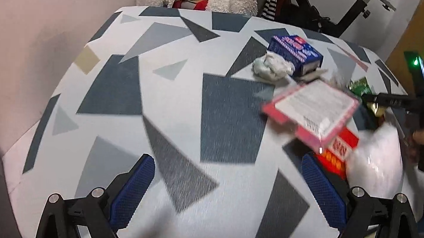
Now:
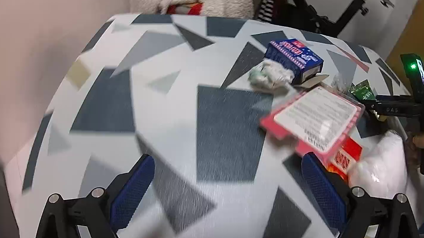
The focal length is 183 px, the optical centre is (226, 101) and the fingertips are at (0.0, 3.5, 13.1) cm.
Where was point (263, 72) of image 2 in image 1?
[265, 63]
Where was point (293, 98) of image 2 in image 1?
[294, 89]
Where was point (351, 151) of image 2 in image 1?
[349, 140]
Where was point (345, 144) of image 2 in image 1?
[342, 133]
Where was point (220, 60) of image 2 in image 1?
[225, 52]
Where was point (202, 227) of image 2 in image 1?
[203, 207]
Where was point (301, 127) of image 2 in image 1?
[301, 114]
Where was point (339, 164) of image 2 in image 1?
[336, 151]
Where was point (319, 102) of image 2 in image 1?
[318, 94]
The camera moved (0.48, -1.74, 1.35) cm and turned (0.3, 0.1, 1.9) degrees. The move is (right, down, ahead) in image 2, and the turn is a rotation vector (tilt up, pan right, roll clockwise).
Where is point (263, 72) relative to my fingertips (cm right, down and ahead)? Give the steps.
Same point in image 1: (265, 63)
Lens distortion: small
With the camera's turn undone = (265, 63) rotated by (-0.3, -0.1, -1.9) degrees = (263, 63)
Disparity in y = 63 - 72 = -9 px, too small to triangulate
Estimated depth ≈ 26.9 cm
Right of the camera ≈ 5.5 cm
Down from the camera ≈ -4.4 cm
From the fingertips = (right, down, depth) - fingertips = (5.5, -4.4, 26.9) - (0.0, 3.5, 13.1) = (5.5, -7.9, 13.8) cm
Between the fingers? no
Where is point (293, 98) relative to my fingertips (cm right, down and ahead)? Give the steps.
Same point in image 1: (294, 89)
Lens distortion: too large to triangulate
Estimated depth ≈ 26.9 cm
Right of the camera ≈ 10.4 cm
Down from the camera ≈ -0.5 cm
From the fingertips = (right, down, depth) - fingertips = (10.4, -0.5, 26.9) - (0.0, 3.5, 13.1) = (10.4, -4.0, 13.8) cm
Between the fingers? no
